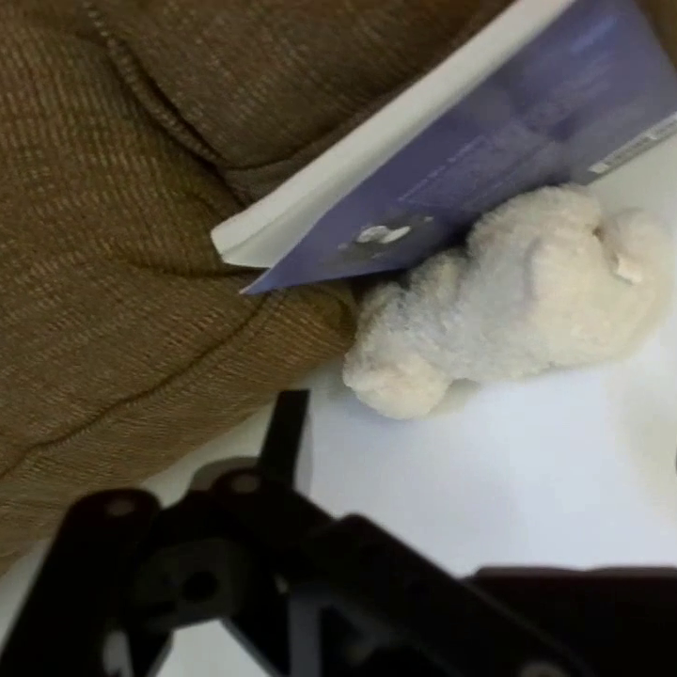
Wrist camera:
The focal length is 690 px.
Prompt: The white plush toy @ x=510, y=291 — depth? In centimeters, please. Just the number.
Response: 31.3

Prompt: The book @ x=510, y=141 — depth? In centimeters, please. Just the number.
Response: 25.9

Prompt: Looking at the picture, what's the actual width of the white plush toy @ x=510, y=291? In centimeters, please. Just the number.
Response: 8.2

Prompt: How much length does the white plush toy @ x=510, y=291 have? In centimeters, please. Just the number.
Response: 16.9

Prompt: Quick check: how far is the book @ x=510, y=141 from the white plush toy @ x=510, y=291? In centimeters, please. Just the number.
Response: 7.6

